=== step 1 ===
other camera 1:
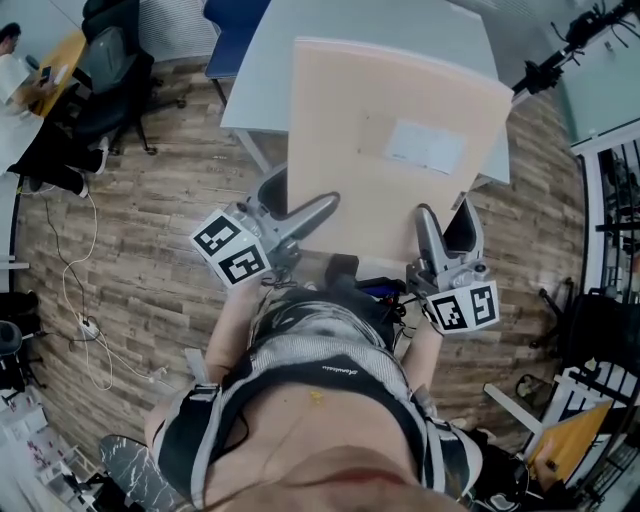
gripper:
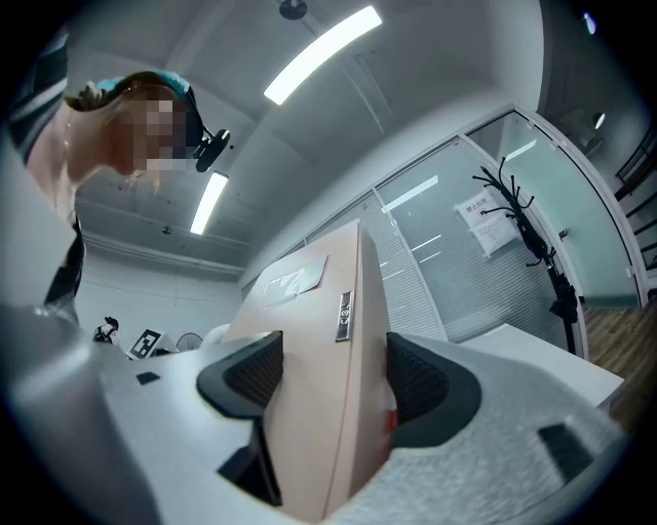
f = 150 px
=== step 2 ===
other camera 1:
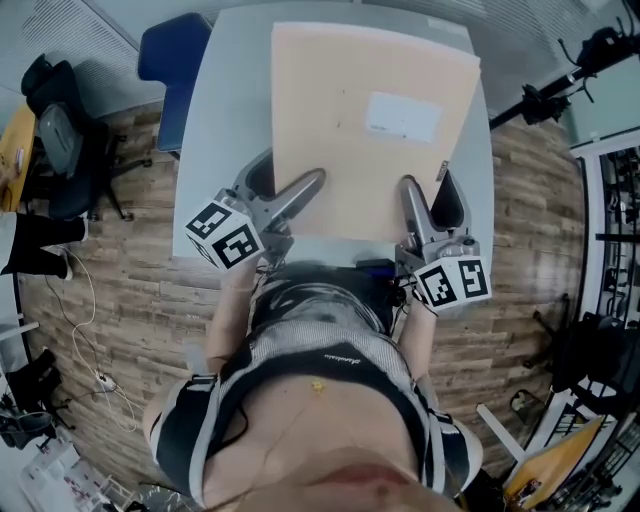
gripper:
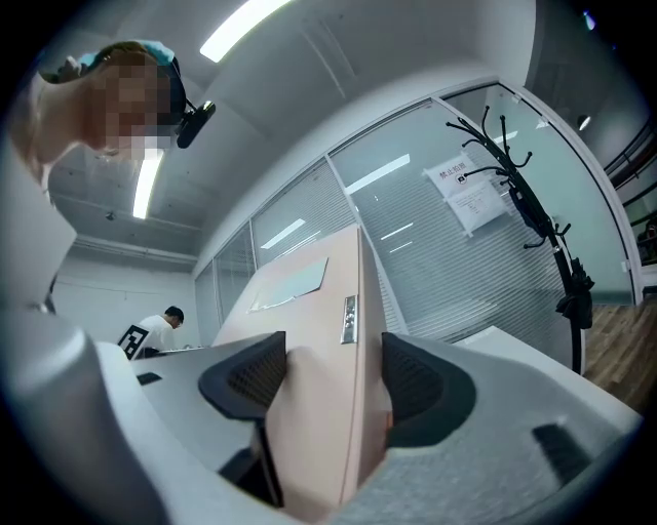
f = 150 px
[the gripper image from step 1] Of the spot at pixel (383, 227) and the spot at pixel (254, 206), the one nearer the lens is the spot at pixel (383, 227).
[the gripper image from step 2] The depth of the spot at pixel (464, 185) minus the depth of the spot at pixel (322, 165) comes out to -1.8 feet.
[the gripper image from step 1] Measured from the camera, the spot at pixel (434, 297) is 3.3 feet away.
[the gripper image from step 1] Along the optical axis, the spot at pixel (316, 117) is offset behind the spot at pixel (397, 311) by 1.6 feet.
